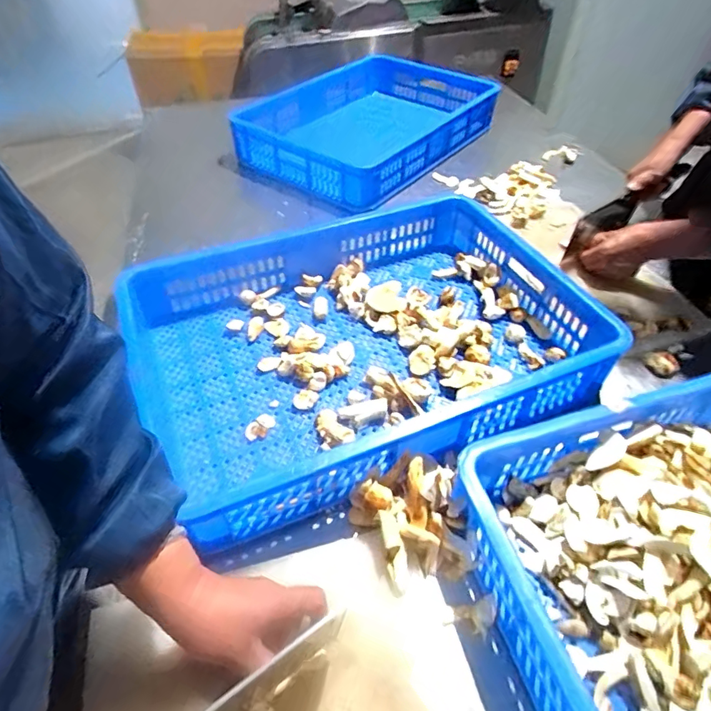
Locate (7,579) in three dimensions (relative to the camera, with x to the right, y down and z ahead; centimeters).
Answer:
(-15.9, 10.2, 21.6)

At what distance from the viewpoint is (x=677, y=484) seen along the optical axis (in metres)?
0.493

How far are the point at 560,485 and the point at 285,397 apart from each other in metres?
0.359

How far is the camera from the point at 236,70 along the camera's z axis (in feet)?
7.694

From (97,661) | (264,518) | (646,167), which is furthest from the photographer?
(646,167)

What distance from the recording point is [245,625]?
36.7 centimetres

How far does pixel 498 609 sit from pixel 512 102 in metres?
1.364

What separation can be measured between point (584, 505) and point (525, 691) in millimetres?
192

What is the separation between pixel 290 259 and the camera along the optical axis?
799mm

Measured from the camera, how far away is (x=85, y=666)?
41.5 cm

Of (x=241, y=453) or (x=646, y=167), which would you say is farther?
(x=646, y=167)

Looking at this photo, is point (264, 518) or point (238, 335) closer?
point (264, 518)

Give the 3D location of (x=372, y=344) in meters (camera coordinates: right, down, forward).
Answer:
(0.025, -0.017, 0.720)

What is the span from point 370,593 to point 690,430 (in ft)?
1.395

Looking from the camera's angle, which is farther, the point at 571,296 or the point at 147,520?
the point at 571,296

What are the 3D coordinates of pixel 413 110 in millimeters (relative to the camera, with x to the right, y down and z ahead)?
(178, -746, 1445)

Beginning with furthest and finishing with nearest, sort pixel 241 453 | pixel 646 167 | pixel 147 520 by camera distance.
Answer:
pixel 646 167
pixel 241 453
pixel 147 520

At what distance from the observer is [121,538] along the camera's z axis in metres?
0.325

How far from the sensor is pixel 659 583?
0.438 meters

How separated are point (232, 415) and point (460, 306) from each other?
1.305ft

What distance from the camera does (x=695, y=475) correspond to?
1.687ft

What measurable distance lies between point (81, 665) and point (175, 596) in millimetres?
158

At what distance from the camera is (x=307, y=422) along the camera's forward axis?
0.618 m
